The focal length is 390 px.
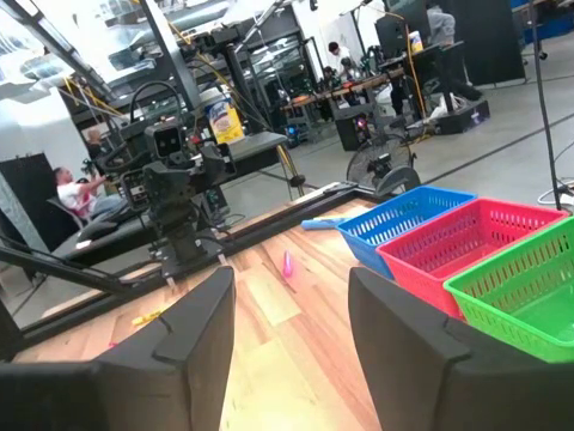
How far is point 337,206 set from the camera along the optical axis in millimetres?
827

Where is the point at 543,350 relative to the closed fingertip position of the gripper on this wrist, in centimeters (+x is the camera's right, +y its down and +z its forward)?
(16.8, 7.0, 15.8)

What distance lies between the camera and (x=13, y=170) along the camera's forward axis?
4.599m

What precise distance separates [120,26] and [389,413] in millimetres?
4929

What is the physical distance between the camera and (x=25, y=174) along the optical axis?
4.644 metres

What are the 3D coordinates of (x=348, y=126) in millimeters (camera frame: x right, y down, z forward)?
(870, -1276, 5637)

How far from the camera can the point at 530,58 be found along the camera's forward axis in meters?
5.580

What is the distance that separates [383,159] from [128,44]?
317.7cm

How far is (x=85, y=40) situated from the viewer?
3.984 meters

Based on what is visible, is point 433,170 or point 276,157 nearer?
point 276,157

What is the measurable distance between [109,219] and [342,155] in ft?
14.871

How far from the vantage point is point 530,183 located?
2.686 m

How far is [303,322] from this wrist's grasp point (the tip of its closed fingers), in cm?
37.3

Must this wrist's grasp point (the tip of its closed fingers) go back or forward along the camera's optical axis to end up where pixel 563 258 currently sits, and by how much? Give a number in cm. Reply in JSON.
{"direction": "forward", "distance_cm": 26.8}

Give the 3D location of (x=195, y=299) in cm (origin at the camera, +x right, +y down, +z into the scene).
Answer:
(-1.9, 1.8, 8.0)

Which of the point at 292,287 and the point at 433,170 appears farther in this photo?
the point at 433,170

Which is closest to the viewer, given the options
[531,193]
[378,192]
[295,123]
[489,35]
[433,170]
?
[378,192]

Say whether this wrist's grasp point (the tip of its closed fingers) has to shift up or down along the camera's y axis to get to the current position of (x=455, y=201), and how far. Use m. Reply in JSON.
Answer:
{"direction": "up", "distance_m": 0.037}

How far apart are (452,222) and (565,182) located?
8.445 feet

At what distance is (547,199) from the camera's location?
239.8 centimetres

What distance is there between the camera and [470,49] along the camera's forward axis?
503.5 cm

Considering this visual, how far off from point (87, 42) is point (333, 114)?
3354 mm

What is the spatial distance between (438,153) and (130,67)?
3558mm

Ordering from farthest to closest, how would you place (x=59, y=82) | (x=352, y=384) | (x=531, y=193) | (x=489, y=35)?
(x=489, y=35) → (x=59, y=82) → (x=531, y=193) → (x=352, y=384)

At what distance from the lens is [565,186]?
243.2cm

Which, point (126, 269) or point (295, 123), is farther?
point (295, 123)

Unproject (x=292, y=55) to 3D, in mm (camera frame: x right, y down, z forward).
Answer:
(60, -2064, 5027)
